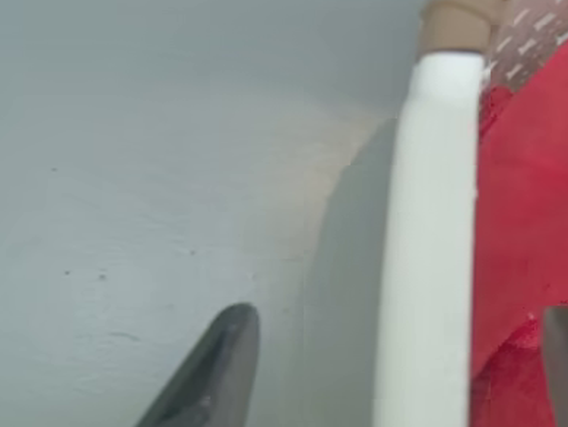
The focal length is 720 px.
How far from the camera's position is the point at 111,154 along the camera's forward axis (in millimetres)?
244

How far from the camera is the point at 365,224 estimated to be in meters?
0.245

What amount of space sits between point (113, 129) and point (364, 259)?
9.2 cm

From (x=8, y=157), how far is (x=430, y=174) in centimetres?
19.3

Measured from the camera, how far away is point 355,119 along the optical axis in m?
0.248

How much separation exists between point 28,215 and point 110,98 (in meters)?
0.045

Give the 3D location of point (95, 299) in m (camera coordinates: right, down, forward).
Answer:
(-0.059, 0.028, 0.240)

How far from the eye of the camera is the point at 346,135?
9.72 inches

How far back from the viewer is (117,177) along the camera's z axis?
0.244 meters

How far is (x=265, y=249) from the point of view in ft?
0.798

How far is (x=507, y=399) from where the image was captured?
0.389 ft

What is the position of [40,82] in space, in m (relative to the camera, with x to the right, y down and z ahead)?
(-0.075, -0.040, 0.245)

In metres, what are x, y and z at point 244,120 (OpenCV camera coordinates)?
(-0.012, -0.030, 0.247)

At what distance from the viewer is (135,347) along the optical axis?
239 millimetres

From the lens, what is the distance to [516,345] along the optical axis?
117 millimetres
